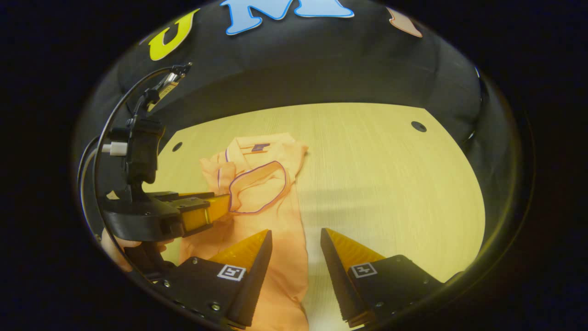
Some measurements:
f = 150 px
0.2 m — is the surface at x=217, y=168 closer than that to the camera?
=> no
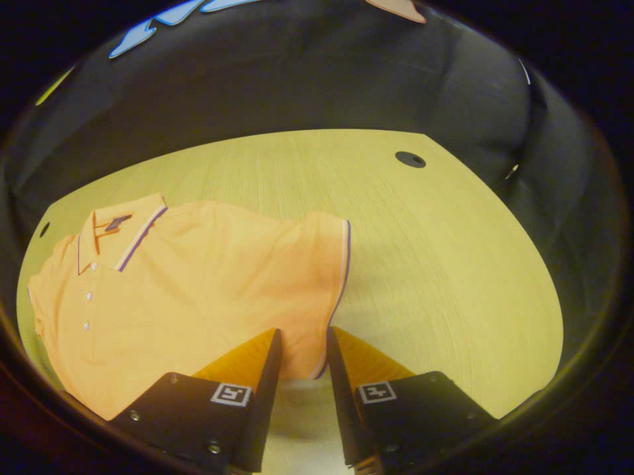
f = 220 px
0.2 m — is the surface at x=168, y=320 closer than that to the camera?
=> yes
